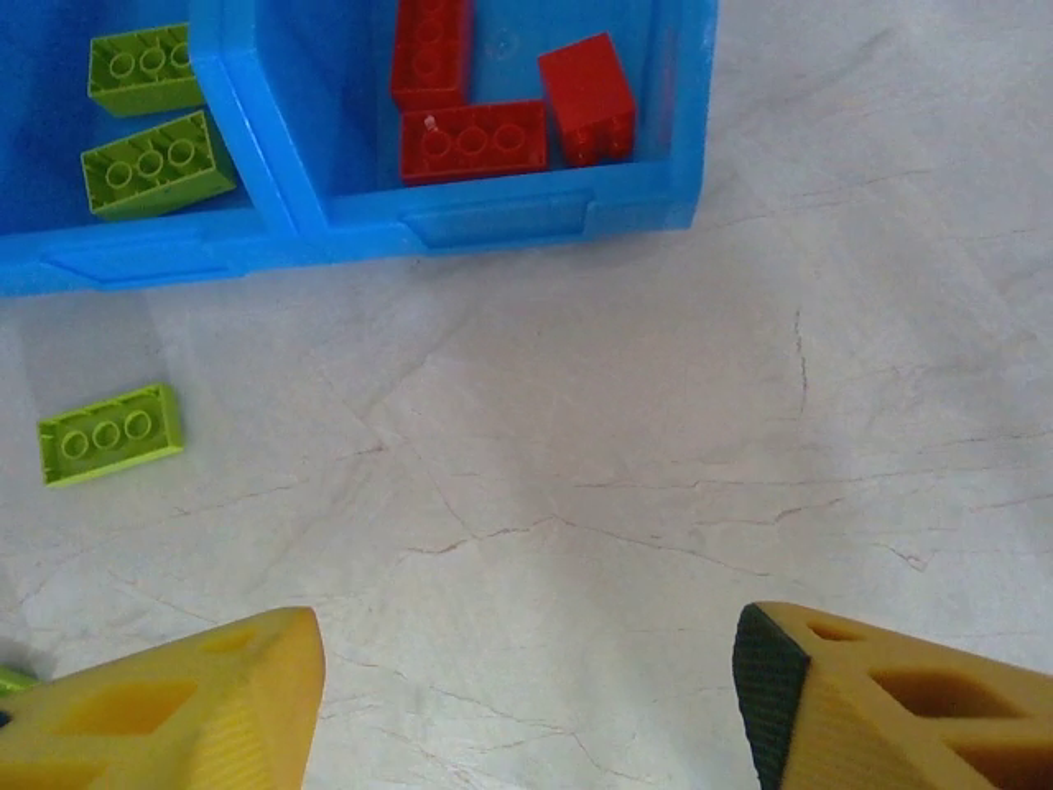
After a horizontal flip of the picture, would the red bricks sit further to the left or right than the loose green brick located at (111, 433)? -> left
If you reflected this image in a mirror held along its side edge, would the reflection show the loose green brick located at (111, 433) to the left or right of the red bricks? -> right
